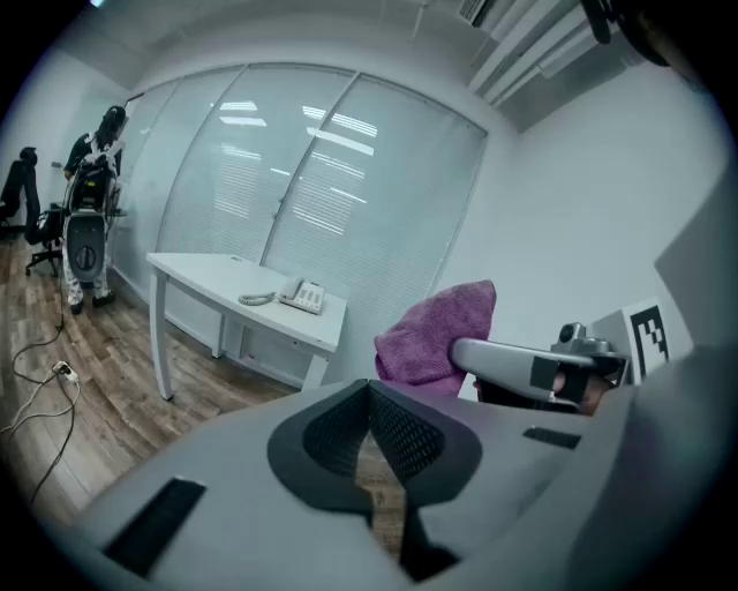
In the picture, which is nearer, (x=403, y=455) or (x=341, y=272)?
(x=403, y=455)

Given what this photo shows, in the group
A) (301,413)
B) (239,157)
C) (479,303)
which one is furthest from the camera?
(239,157)

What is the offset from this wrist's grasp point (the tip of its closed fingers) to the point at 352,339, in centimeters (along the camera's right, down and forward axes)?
(-13.2, 24.9, 102.5)

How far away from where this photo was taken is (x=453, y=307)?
13.3cm

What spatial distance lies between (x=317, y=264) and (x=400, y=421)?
104.2 cm

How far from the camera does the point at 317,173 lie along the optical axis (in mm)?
916

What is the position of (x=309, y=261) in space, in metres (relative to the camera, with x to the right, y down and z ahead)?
(-0.374, -0.203, 1.020)

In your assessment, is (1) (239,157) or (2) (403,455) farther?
(1) (239,157)

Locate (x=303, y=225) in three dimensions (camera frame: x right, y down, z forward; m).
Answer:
(-0.406, -0.418, 0.976)

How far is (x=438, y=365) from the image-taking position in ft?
0.416

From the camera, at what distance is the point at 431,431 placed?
0.185 feet

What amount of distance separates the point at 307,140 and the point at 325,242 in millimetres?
698

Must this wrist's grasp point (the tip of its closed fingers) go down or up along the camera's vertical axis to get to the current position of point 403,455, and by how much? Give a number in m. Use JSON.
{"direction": "down", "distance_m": 0.026}

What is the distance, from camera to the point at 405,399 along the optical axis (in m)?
0.079

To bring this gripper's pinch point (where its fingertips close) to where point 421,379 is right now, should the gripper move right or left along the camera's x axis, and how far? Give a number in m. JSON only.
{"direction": "right", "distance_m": 0.031}

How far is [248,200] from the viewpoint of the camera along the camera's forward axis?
0.898 metres

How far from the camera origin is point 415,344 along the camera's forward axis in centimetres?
13.3

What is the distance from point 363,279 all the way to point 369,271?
61 millimetres

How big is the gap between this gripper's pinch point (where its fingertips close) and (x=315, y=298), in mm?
602

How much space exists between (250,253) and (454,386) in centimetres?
122.5

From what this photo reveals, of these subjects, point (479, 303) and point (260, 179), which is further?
point (260, 179)

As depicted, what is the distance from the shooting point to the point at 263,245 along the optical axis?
95.9 centimetres

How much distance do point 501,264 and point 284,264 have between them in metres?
1.303

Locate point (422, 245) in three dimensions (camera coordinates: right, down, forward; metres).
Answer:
(0.324, -0.310, 1.044)

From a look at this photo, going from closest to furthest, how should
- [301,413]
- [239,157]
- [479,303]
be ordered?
[301,413] → [479,303] → [239,157]

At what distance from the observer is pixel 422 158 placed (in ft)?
3.061

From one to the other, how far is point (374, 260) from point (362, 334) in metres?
0.485
